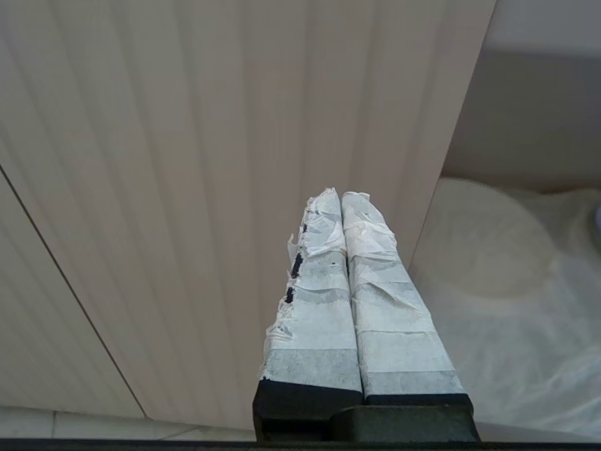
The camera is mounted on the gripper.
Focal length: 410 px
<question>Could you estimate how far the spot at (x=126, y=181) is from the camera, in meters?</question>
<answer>0.383</answer>
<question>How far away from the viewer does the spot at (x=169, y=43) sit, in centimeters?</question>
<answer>29.5</answer>
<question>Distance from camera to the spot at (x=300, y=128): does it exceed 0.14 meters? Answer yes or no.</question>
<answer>yes</answer>
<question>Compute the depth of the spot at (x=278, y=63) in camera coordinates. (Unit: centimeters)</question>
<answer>29.8</answer>
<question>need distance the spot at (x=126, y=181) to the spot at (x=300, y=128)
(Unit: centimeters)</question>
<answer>17.5</answer>
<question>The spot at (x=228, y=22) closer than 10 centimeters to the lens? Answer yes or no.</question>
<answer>no</answer>
